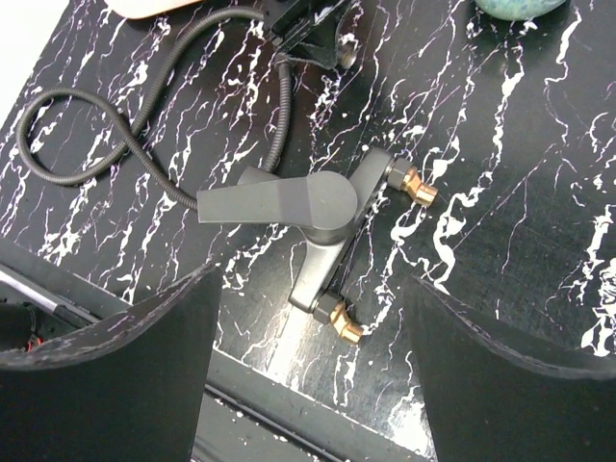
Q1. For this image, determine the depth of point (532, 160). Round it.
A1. About 35 centimetres

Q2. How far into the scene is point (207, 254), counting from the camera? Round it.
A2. About 43 centimetres

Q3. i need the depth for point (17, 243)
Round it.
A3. About 53 centimetres

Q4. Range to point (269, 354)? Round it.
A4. About 38 centimetres

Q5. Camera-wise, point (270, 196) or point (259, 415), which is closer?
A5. Point (270, 196)

